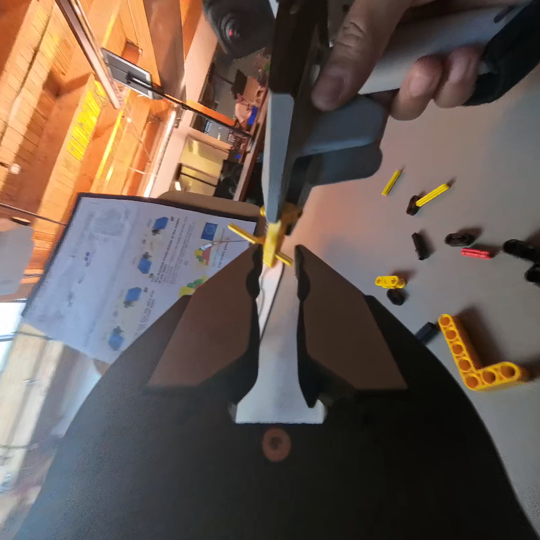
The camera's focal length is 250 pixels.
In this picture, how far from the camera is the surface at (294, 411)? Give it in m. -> Around 0.27 m.
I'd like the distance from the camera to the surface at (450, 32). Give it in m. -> Around 0.12 m.
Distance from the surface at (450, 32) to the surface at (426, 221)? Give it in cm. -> Around 10 cm.
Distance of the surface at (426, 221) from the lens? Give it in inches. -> Around 7 in.
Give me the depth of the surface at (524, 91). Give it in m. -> Around 0.14 m.
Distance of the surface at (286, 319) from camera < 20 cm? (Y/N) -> N.
